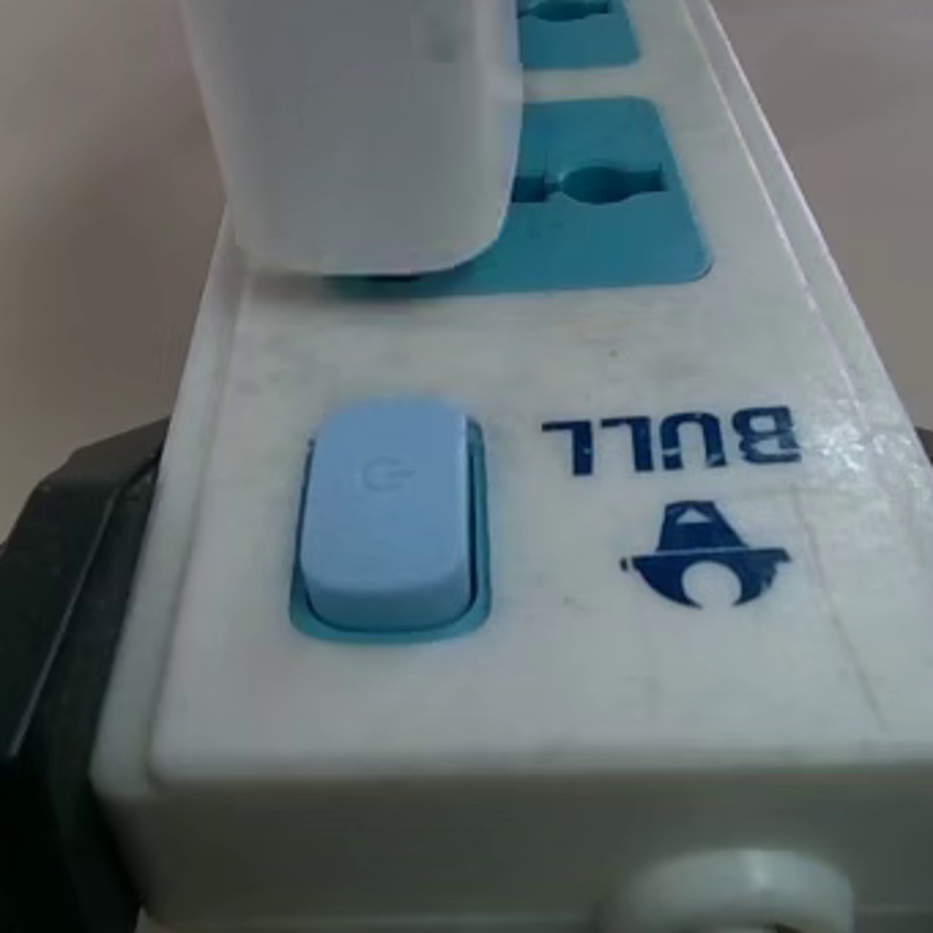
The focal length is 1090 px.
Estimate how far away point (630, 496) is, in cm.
7.3
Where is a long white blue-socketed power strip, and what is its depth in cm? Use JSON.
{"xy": [570, 644], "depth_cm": 6.5}
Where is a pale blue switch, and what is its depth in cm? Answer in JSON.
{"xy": [384, 559], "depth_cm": 6.7}
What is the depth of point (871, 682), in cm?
6.3
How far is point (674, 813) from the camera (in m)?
0.061
